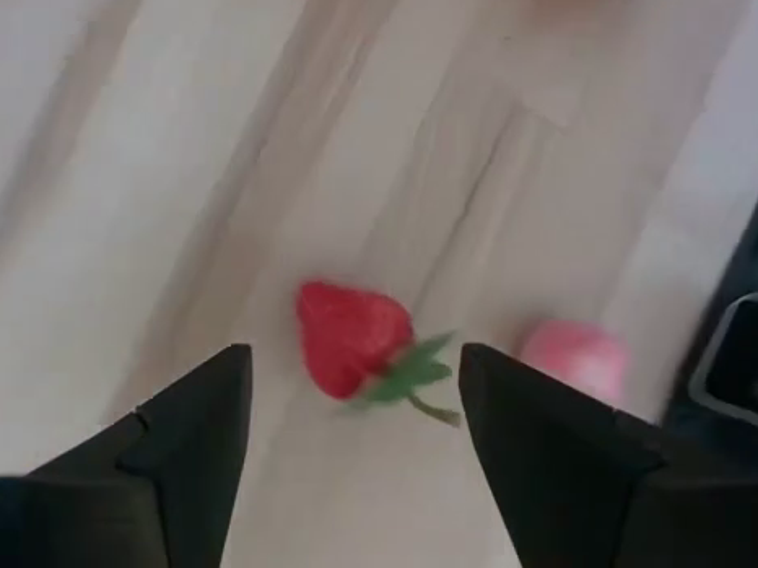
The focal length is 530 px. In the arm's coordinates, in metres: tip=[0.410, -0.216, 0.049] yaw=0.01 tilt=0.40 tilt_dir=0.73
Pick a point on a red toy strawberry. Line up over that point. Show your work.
Red toy strawberry: at (368, 365)
Going straight down, the gripper lands at: (313, 341)
Offset right in the image: about 0.012 m
Offset up in the image: about -0.006 m
Image right, in the arm's axes = (cos(yaw), sin(yaw)) = (cos(0.01), sin(0.01)) = (1.000, 0.010)
Image up, in the arm's axes = (-sin(yaw), cos(yaw)) = (-0.010, 1.000)
Move = offset right * image right + offset up * image up = 0.012 * (1.000, 0.010) + (-0.006) * (-0.010, 1.000) = (0.012, -0.006) m
Target = tip + move = (0.410, -0.216) + (0.012, -0.006) = (0.422, -0.222) m
Length of the move = sqrt(0.012^2 + (-0.006)^2) = 0.013 m
Lined up before moving (within 0.02 m)? 0.013 < 0.02, so yes
